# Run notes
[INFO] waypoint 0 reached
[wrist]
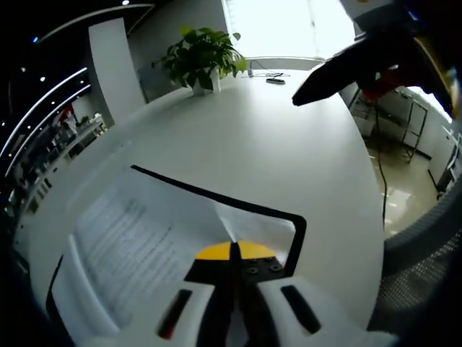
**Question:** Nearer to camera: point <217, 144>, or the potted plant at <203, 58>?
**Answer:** Point <217, 144> is the nearer one.

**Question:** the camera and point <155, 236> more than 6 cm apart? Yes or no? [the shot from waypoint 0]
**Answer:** yes

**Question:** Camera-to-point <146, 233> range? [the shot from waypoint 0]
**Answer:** I'd estimate 13.5 cm.

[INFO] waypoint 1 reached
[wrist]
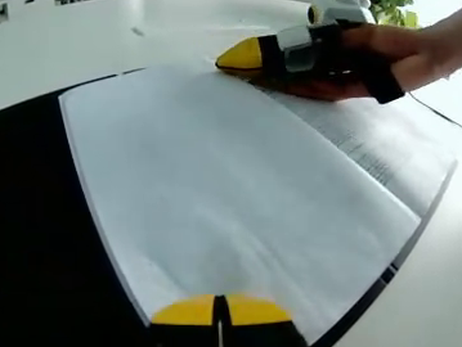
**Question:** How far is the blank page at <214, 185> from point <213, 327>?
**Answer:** Estimated: 10.4 cm.

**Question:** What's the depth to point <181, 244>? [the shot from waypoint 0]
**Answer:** Close to 12.3 cm.

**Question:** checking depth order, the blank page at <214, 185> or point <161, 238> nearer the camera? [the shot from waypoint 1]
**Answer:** Closer: point <161, 238>

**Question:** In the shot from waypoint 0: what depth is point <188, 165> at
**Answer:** Roughly 22.9 cm from the viewpoint.

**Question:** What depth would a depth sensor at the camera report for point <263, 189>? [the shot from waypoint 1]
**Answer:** That's 17.6 cm.

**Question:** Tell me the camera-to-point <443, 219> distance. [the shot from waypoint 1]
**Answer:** About 18.7 cm.

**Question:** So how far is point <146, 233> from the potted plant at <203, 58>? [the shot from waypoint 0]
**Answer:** Close to 58.1 cm.

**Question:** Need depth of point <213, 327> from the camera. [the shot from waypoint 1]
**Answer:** Roughly 8.0 cm from the viewpoint.

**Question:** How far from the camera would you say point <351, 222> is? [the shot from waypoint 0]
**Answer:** Looks like 11.5 cm.

